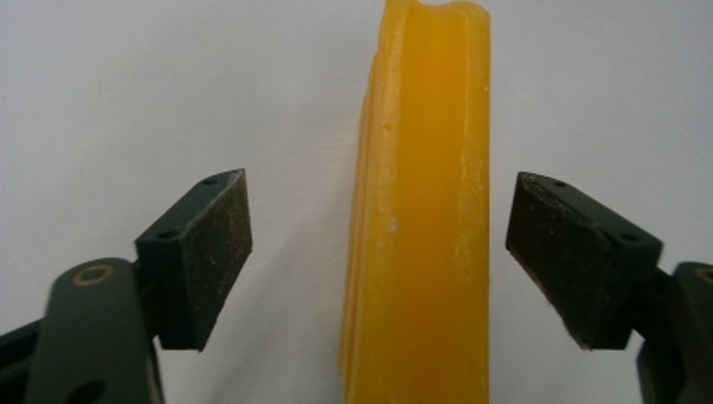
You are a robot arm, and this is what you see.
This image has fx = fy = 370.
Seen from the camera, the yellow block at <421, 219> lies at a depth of 8 cm.
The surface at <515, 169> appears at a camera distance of 16 cm.
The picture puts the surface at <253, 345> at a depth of 14 cm.
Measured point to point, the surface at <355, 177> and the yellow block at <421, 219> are 7 cm apart.
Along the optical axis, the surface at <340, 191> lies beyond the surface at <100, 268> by 8 cm.
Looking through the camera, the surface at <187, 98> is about 16 cm away.
